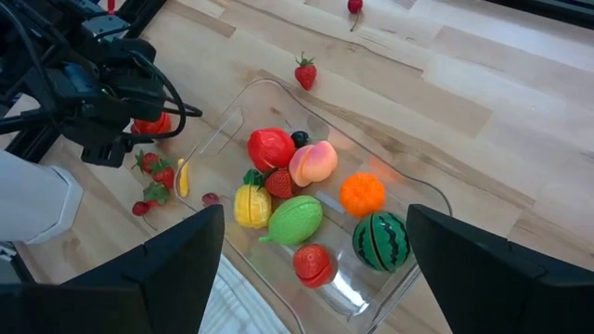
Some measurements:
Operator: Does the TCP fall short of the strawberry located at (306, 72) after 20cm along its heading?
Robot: Yes
